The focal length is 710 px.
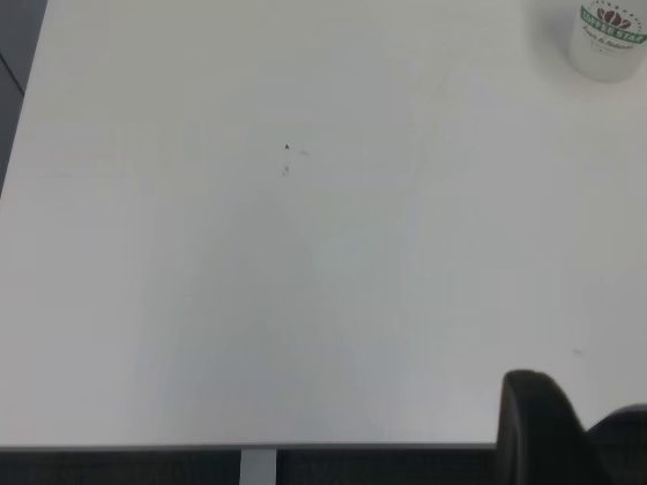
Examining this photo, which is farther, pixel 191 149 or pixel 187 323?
pixel 191 149

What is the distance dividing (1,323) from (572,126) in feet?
1.517

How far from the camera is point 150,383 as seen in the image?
48.8cm

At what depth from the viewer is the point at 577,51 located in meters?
0.601

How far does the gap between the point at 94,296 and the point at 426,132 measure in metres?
0.289

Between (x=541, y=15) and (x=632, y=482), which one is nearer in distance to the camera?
(x=541, y=15)

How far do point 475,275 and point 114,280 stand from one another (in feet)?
0.870

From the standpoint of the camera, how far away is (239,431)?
47.1cm

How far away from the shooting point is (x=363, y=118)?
58.7cm

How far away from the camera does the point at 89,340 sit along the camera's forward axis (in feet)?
1.652

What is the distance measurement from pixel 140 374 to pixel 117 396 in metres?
0.020

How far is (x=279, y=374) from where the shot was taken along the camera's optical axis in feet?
1.602

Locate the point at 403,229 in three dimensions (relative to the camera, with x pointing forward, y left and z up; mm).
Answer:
(539, -61, 10)

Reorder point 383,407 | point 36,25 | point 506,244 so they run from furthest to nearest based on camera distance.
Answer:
point 36,25, point 506,244, point 383,407

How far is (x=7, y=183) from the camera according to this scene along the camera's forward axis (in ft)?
1.850

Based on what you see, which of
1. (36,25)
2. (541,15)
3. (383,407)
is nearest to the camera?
(383,407)

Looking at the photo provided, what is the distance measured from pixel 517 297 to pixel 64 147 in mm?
374

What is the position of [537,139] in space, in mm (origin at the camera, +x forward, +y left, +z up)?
(575, -174, 84)

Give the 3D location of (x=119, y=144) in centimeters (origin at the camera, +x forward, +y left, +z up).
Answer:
(58.0, 16.4, 7.9)

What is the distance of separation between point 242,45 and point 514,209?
275mm

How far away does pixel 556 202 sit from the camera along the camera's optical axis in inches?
21.55

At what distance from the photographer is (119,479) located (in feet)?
4.111
